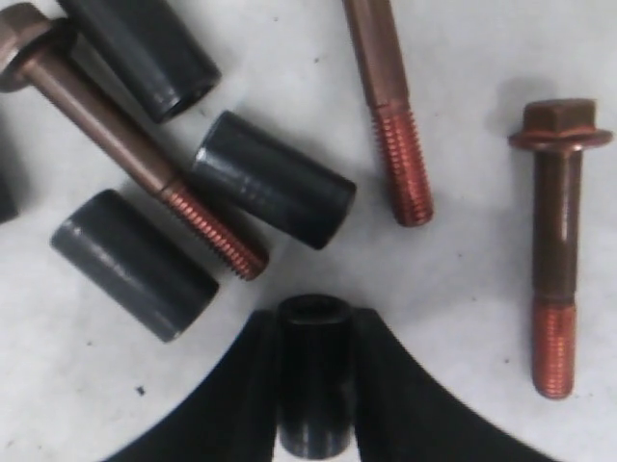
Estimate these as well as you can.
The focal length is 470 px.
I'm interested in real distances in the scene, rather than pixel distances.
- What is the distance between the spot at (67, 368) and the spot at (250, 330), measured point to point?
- 58 mm
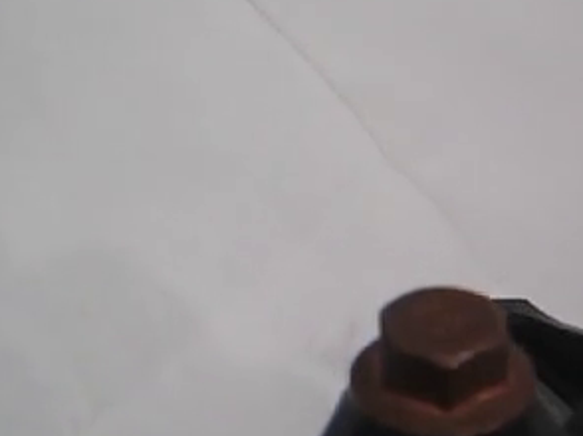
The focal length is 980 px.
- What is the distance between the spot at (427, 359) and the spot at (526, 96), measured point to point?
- 573 mm
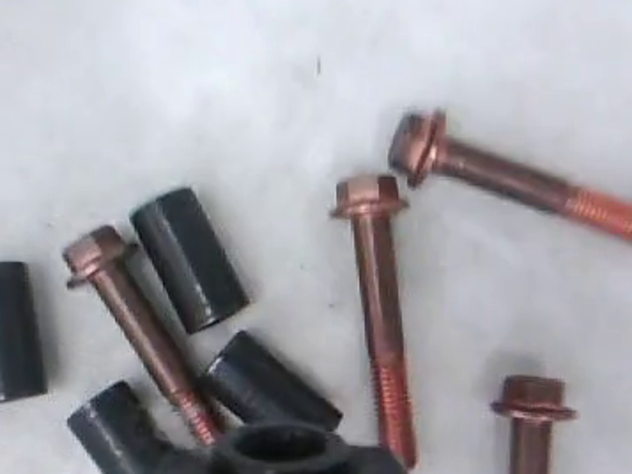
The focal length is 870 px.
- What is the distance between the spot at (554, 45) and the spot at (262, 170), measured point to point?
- 68 mm
